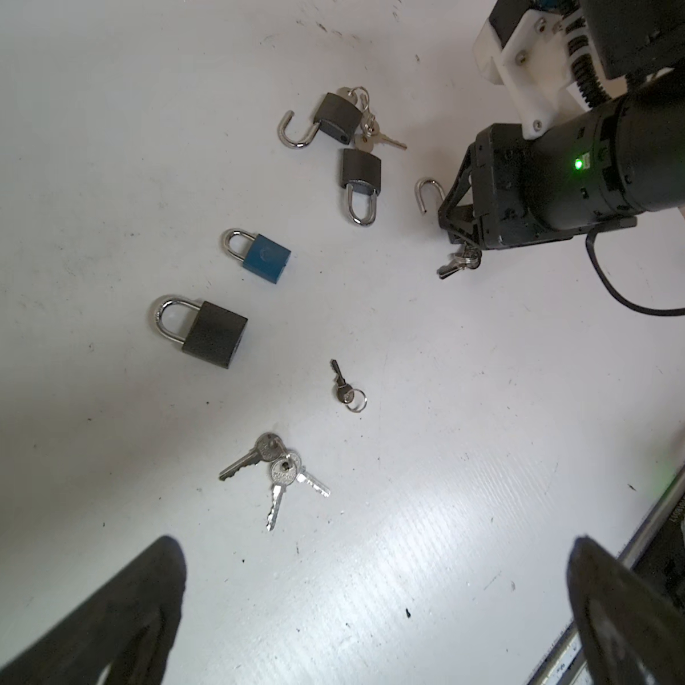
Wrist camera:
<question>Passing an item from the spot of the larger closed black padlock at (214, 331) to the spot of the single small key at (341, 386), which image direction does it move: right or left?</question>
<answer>Right.</answer>
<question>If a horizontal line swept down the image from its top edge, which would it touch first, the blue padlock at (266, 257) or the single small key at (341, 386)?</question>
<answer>The blue padlock.</answer>
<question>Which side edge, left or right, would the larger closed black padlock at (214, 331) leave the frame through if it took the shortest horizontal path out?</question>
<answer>Left.</answer>
